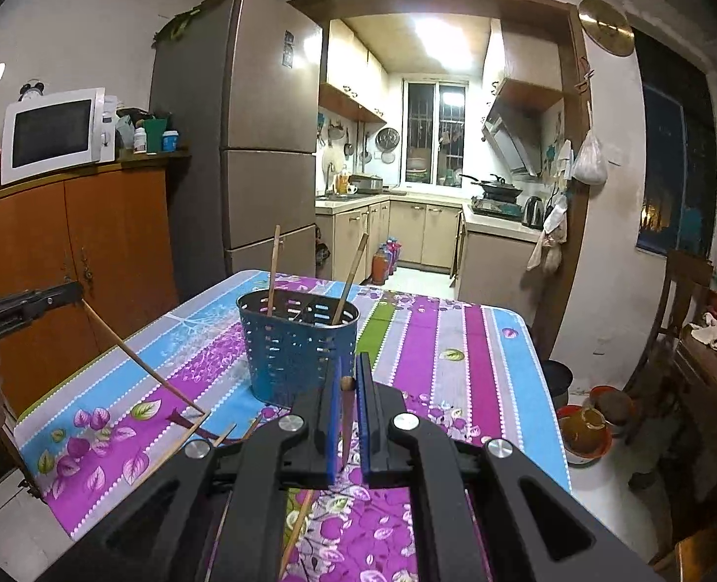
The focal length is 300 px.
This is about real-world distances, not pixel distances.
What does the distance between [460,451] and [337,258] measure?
6.521ft

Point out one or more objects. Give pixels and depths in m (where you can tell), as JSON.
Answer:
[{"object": "tall fridge", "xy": [259, 139], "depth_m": 0.964}, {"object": "microwave", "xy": [52, 134]}, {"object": "blue perforated utensil holder", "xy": [298, 356], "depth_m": 0.336}, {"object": "orange cabinet", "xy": [91, 262], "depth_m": 0.664}]

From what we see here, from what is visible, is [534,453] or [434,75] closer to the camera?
[534,453]

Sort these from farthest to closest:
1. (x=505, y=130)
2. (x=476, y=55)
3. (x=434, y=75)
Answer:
(x=434, y=75) > (x=476, y=55) > (x=505, y=130)

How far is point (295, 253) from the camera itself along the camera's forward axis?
4.419 ft

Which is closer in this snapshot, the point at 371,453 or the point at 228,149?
the point at 371,453

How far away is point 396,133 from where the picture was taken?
3.222 meters

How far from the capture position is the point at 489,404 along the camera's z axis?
395 mm

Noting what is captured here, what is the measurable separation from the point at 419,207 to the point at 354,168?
0.950 m

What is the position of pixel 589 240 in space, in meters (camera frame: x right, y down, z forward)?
(1.110, -0.241, 1.119)

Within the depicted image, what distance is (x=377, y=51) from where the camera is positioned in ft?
7.630

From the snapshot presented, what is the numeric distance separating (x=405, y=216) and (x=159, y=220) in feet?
8.539

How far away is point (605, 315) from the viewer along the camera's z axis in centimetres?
119.8

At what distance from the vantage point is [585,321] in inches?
49.17

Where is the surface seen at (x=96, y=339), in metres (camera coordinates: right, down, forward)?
(-0.862, 0.162, 0.704)

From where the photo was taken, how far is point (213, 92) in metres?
0.802

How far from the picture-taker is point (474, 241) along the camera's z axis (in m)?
1.592

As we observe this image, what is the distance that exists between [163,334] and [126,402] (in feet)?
0.668
